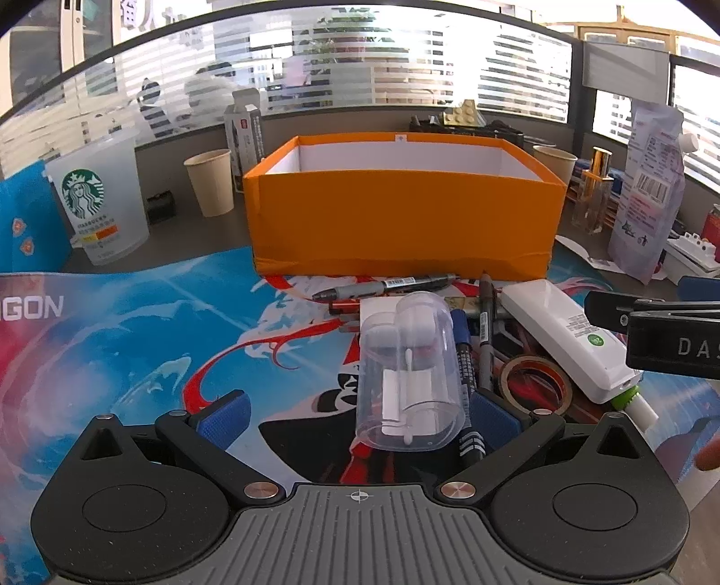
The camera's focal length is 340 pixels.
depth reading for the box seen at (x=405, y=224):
10.7 inches
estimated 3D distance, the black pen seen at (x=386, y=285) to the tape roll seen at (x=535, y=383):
5.5 inches
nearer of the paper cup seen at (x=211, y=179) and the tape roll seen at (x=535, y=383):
The tape roll
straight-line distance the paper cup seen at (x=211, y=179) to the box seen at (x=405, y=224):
12.7 inches
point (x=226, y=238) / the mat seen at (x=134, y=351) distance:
8.1 inches
